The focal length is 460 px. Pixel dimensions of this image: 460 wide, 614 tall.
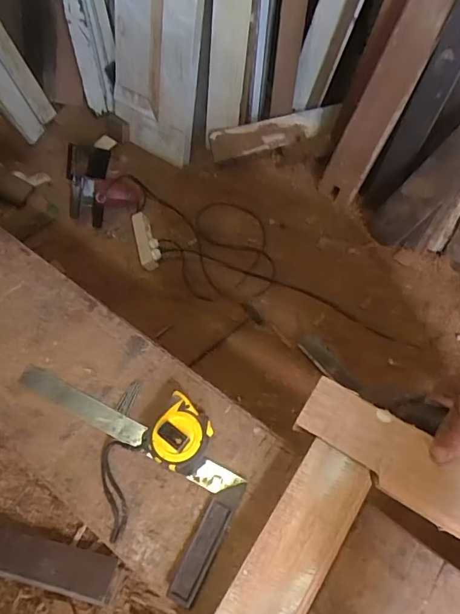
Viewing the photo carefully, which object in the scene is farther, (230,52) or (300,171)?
(300,171)

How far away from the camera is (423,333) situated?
1289mm

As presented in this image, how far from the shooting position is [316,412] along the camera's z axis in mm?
493

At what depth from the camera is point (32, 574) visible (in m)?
0.87

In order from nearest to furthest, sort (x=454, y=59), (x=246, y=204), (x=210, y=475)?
(x=210, y=475) → (x=454, y=59) → (x=246, y=204)

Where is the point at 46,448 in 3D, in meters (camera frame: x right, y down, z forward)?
(-0.211, 0.163, 0.531)

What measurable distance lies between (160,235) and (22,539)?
0.91 m

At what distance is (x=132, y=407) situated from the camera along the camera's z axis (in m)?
0.55

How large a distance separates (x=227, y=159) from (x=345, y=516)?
1398 millimetres

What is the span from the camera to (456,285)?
1.35m

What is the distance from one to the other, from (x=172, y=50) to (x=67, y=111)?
594mm

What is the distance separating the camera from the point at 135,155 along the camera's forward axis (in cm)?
163.5

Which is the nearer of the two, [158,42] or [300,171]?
[158,42]

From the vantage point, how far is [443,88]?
123.6 centimetres

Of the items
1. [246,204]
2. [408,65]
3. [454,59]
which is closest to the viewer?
[454,59]

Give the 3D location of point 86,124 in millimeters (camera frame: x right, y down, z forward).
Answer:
(-535, -679, 1717)

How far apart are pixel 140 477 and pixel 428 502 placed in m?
0.30

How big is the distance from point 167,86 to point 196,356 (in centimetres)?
84.4

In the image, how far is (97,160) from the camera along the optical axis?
4.682 feet

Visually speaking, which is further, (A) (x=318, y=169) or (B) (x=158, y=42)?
(A) (x=318, y=169)

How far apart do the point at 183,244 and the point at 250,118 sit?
518 mm

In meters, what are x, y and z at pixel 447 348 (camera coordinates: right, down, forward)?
(0.590, 0.113, 1.253)

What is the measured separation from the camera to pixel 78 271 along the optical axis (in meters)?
1.41
